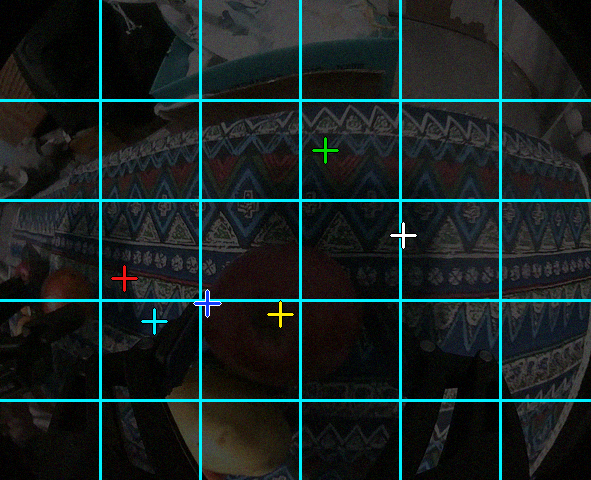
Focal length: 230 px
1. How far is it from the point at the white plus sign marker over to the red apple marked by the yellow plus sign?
0.088 meters
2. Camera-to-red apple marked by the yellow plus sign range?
0.073 meters
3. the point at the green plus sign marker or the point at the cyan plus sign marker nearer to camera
The point at the green plus sign marker
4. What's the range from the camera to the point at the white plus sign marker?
0.120 meters
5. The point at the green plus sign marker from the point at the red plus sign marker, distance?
0.184 meters
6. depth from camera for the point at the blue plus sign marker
0.092 meters
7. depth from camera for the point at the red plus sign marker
0.156 meters
